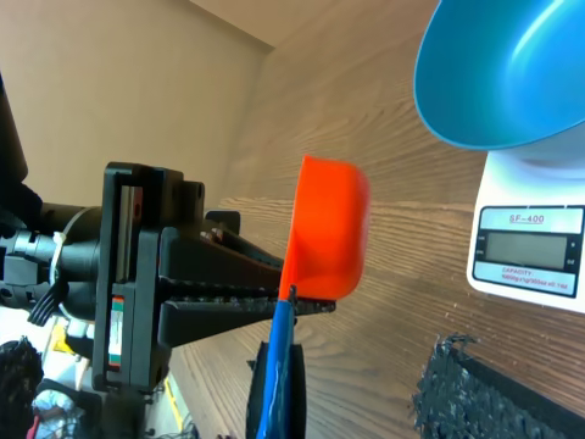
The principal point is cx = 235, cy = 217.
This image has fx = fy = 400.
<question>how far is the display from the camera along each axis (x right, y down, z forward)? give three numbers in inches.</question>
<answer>7.6, 0.8, 10.4</answer>
